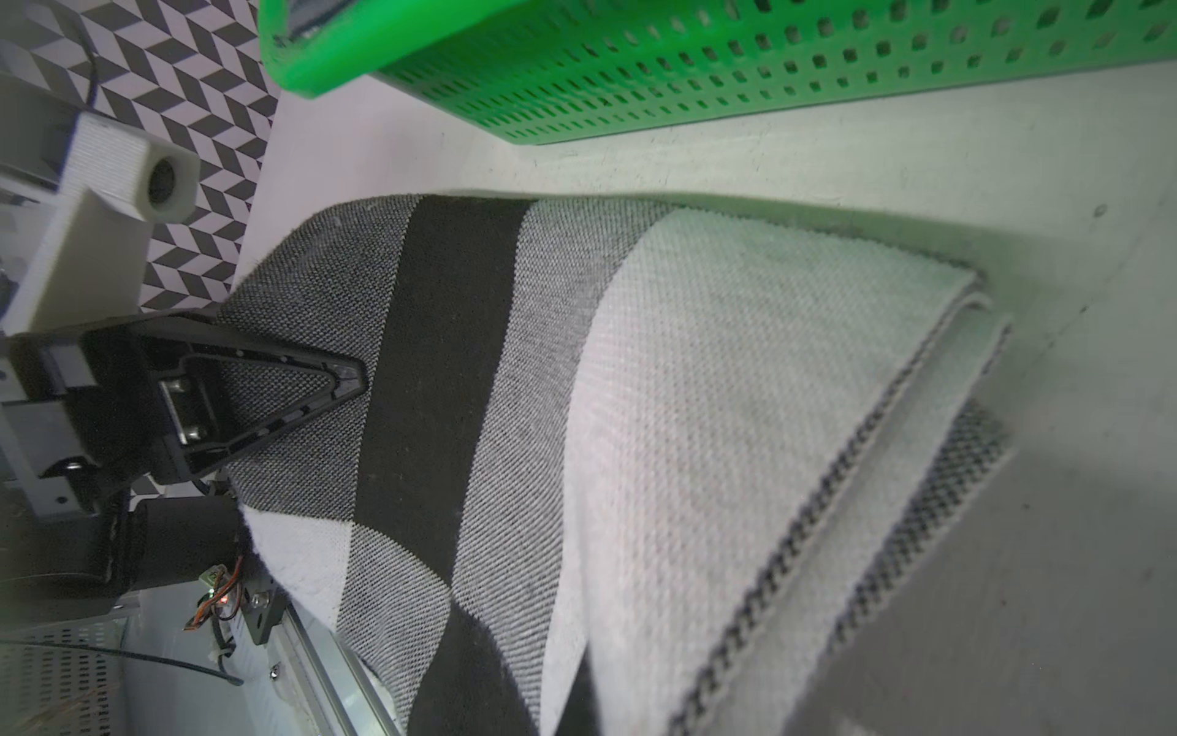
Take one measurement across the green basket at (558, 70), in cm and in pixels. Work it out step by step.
True span ~ 23.5 cm
Opposite edges: (270, 71), (1065, 71)
Span in pixels = 1065 - 270 = 795 px
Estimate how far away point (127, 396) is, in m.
0.18
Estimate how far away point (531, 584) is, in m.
0.13
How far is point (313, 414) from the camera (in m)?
0.21
